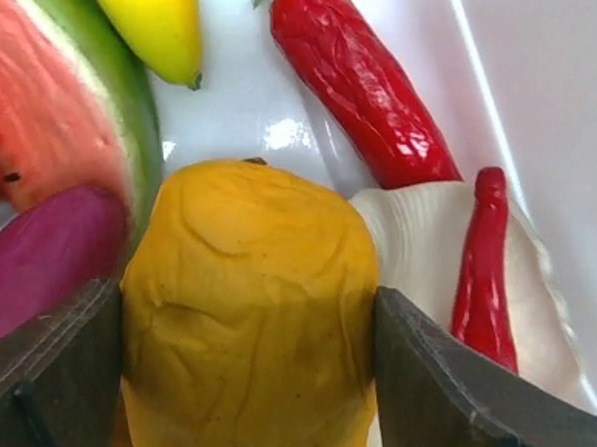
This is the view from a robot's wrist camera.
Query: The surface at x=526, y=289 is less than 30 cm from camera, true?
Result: Yes
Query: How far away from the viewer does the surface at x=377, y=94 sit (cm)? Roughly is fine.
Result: Approx. 19 cm
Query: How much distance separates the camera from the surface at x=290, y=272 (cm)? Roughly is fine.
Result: Approx. 13 cm
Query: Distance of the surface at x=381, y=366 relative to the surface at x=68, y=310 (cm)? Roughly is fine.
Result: Approx. 6 cm
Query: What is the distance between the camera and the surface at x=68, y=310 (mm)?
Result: Approx. 120 mm
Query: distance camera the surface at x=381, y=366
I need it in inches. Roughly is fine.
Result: Approx. 5 in
